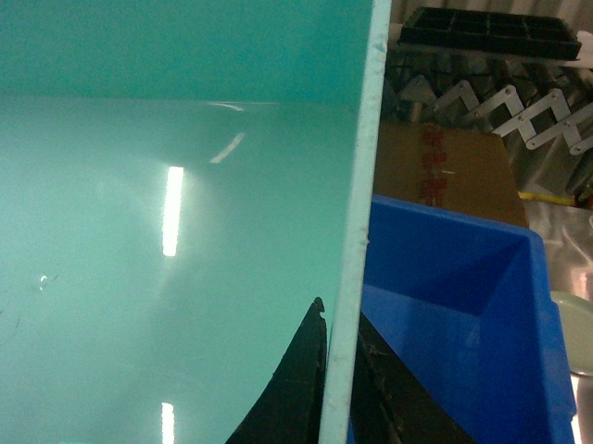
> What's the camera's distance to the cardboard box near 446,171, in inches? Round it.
~35 in
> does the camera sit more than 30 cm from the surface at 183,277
no
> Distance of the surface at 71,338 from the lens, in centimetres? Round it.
~17 cm
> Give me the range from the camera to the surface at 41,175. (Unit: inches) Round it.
~8 in
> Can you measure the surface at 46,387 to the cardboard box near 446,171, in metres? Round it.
~0.89 m
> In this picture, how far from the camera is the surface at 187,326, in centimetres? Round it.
~16 cm
